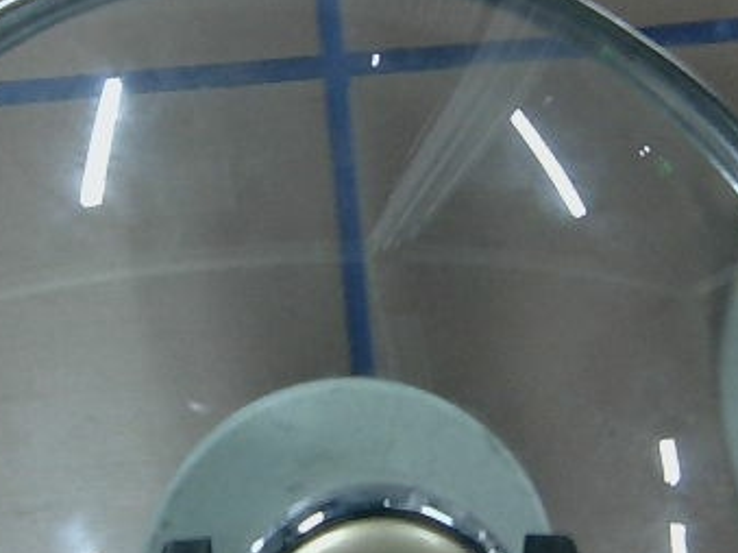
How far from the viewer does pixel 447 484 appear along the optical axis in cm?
17.9

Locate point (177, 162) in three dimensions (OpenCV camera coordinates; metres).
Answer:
(-0.077, -0.046, 0.397)

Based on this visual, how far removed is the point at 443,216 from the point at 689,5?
13.4 centimetres

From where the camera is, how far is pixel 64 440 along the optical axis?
410 millimetres

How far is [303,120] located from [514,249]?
0.10 m

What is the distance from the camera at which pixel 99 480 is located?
0.41 m

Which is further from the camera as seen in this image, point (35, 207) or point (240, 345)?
point (240, 345)

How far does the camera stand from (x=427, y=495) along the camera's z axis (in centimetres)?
16.5

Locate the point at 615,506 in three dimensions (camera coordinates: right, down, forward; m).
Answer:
(0.100, 0.094, 0.426)

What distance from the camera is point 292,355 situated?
0.42m

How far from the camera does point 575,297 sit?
0.40 m

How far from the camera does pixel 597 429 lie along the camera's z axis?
0.42m

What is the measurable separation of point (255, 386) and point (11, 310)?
10.4 cm

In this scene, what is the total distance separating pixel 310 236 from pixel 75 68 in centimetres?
11.5

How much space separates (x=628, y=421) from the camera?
41.7 centimetres

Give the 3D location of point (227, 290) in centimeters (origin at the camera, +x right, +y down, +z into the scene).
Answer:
(-5.8, 0.6, 41.2)

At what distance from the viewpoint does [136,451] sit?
1.351 ft

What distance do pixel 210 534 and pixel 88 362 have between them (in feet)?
0.82

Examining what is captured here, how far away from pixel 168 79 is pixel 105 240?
0.07 m

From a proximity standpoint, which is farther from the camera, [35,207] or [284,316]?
[284,316]
